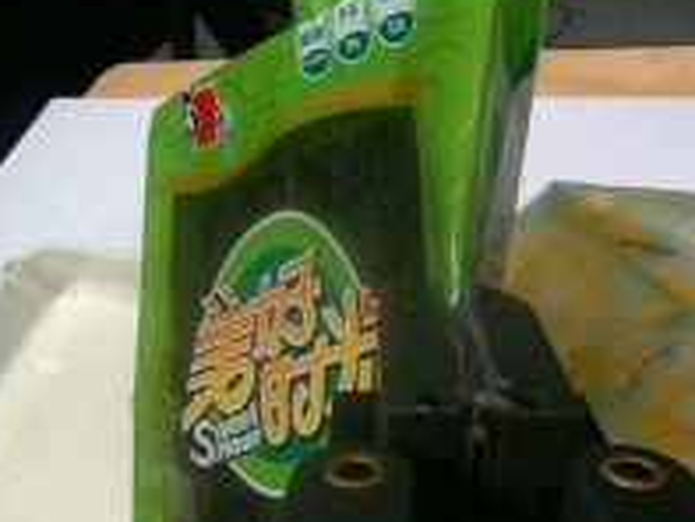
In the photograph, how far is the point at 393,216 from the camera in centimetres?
12.0

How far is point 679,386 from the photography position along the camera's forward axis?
0.931ft

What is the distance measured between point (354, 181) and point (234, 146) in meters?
0.048

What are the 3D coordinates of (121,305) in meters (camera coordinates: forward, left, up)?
(0.500, 0.145, -0.029)

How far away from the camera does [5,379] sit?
1.634 ft

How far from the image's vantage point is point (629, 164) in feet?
1.324

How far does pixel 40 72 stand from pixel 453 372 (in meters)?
1.393

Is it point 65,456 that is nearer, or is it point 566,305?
point 566,305

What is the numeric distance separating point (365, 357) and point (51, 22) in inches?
55.74

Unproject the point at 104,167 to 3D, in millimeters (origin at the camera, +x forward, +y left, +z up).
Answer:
(612, 189, 72)

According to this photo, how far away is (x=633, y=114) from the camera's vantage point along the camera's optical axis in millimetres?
422

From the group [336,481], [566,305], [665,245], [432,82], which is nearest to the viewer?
[336,481]

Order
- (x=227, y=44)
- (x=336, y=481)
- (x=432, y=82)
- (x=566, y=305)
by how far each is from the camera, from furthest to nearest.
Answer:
(x=227, y=44), (x=566, y=305), (x=432, y=82), (x=336, y=481)

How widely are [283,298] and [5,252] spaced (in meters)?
0.513

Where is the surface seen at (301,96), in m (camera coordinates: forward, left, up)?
(0.147, 0.008, 0.031)

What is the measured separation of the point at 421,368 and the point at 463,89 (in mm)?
41

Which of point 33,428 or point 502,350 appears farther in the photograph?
point 33,428

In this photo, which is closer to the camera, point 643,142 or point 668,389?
point 668,389

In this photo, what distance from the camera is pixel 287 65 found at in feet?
0.500

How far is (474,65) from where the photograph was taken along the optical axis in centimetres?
10.2

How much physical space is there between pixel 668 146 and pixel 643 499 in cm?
37.1

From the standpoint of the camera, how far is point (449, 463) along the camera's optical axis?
7.8cm

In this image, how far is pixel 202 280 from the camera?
0.174 metres
